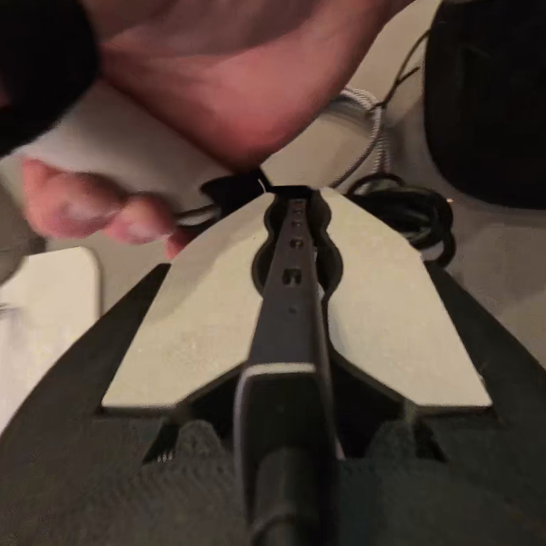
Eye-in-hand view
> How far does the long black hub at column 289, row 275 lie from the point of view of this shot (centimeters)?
around 7.6 centimeters
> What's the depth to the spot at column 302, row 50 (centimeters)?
around 11.2 centimeters
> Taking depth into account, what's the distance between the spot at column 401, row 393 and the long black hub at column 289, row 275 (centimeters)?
around 2.9 centimeters
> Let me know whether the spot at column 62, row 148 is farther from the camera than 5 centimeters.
yes
